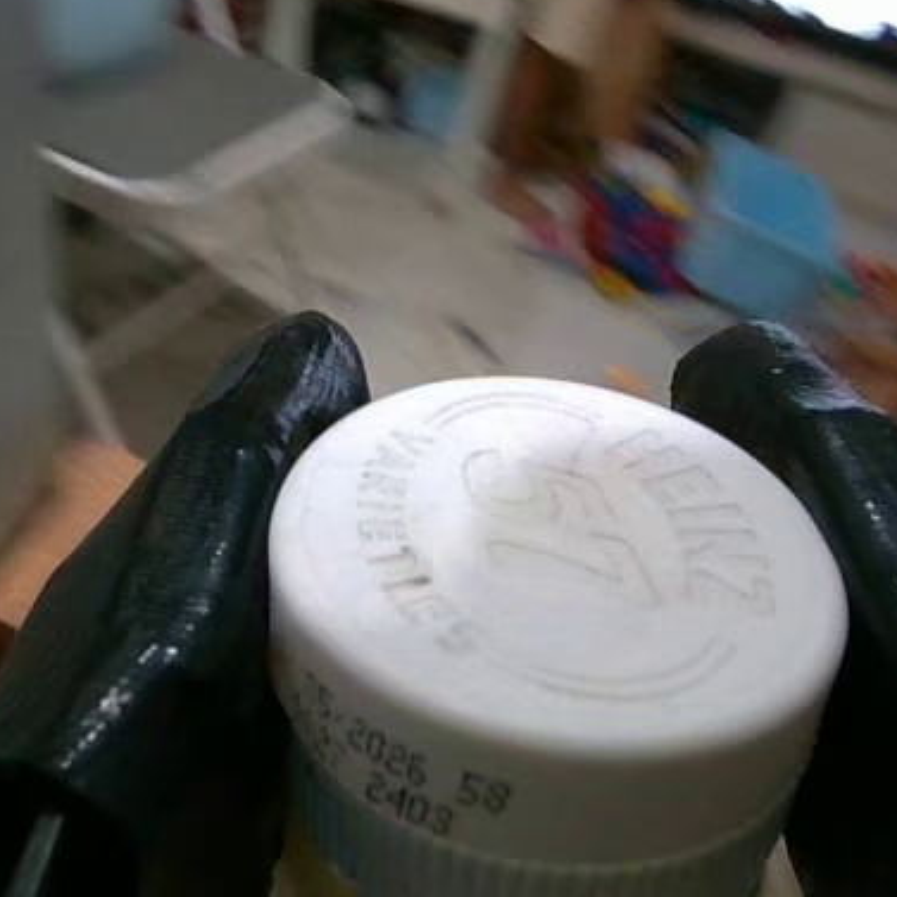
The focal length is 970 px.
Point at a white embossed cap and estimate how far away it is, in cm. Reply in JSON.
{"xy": [562, 612], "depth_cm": 5.9}
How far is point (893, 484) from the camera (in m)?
0.066
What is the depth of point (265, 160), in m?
1.006
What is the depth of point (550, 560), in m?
0.062
